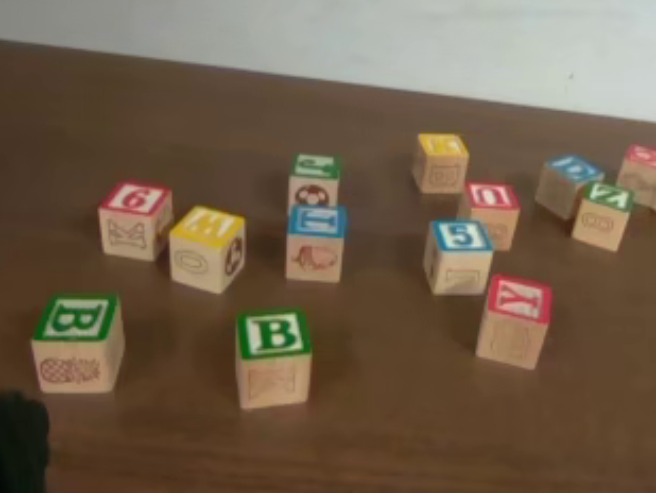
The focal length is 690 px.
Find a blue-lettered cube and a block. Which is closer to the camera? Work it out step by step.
Blue-lettered cube: pixel (317, 224), depth ≈ 37.1 cm
Block: pixel (77, 338), depth ≈ 28.2 cm
Depths: 28.2 < 37.1
Answer: block
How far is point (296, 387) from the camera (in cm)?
30.0
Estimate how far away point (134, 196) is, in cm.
37.6
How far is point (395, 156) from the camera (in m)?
0.516
